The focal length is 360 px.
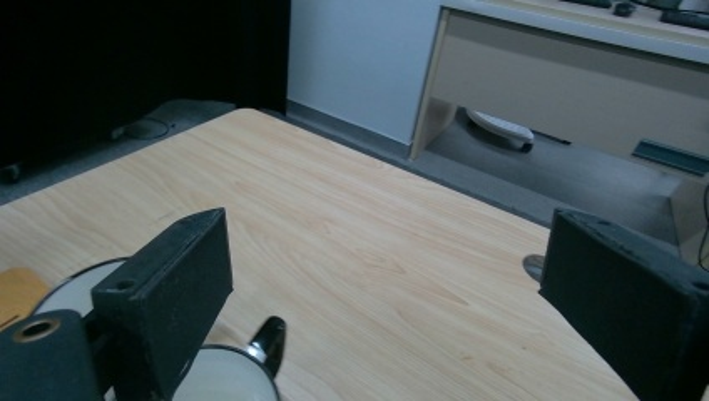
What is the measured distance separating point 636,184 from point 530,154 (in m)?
0.512

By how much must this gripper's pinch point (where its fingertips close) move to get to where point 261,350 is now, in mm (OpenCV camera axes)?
(-65, 85, 108)

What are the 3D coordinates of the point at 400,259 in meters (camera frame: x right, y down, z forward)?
(0.053, 0.068, 0.411)

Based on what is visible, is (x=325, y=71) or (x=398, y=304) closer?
(x=398, y=304)

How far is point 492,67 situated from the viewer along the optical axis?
1375mm

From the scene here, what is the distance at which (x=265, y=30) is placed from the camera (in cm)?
147.2

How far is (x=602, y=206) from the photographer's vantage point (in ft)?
5.281

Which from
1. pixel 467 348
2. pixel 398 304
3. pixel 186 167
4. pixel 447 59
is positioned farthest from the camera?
pixel 447 59

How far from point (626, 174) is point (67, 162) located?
257.9cm

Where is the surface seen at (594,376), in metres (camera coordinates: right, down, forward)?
(0.217, 0.159, 0.323)

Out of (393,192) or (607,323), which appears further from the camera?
(393,192)

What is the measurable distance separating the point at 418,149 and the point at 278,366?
160.3 cm

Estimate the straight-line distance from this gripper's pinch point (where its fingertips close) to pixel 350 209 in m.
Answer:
0.358

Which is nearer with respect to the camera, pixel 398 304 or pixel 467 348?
pixel 467 348

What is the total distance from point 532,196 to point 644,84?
58.9 centimetres

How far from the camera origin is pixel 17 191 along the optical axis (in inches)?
50.22

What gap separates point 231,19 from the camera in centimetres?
143.0

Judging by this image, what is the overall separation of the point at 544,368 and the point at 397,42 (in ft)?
4.649

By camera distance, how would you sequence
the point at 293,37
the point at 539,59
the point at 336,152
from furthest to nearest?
the point at 293,37 → the point at 539,59 → the point at 336,152

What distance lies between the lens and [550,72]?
1.276 meters

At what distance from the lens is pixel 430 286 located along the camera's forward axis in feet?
1.259

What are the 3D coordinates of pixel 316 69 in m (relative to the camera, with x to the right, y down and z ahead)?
(-0.178, -0.641, 1.776)

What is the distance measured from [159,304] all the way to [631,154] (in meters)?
1.589

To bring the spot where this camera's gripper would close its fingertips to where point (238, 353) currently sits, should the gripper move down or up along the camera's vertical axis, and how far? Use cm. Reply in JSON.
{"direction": "down", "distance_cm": 8.1}

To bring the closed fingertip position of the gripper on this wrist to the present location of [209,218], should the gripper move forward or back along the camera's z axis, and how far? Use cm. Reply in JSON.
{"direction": "back", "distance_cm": 3.1}

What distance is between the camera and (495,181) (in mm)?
1667

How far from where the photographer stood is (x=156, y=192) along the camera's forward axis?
45.4cm
